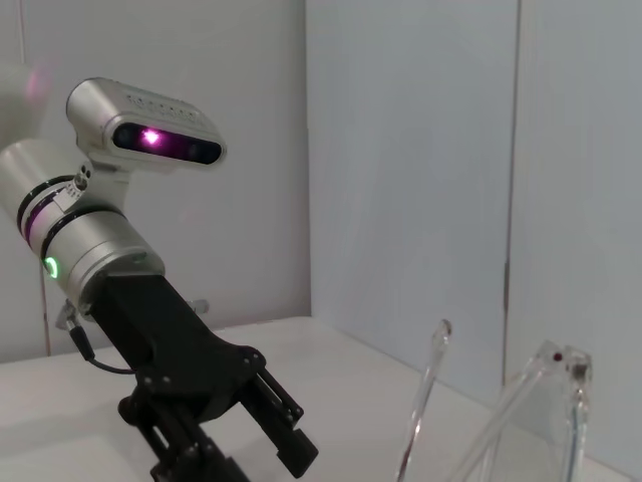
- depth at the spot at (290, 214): 92.3 cm
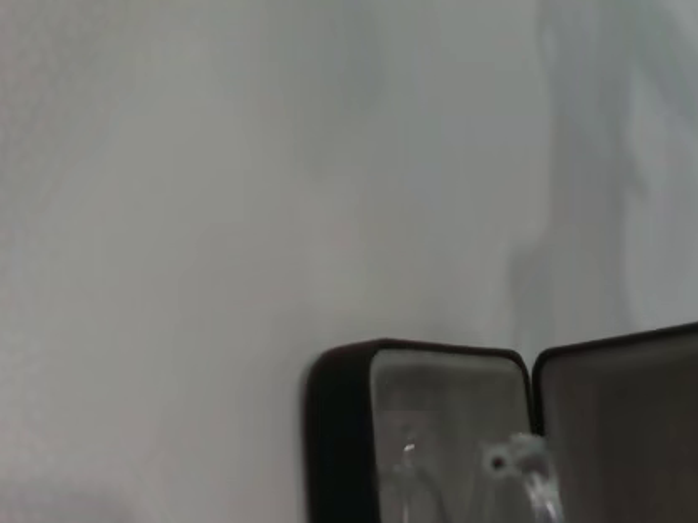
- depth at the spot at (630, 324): 35.8 cm
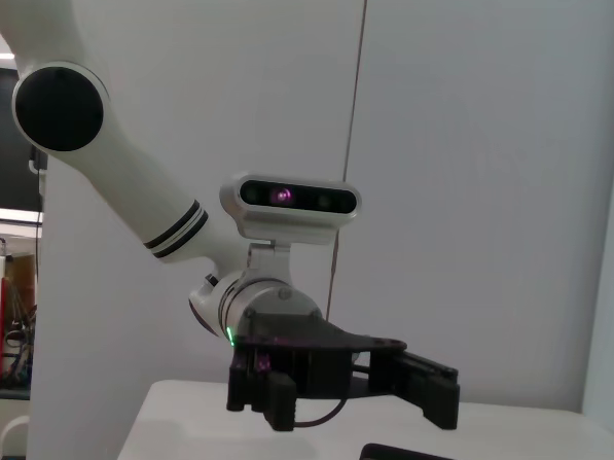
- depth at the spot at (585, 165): 86.6 cm
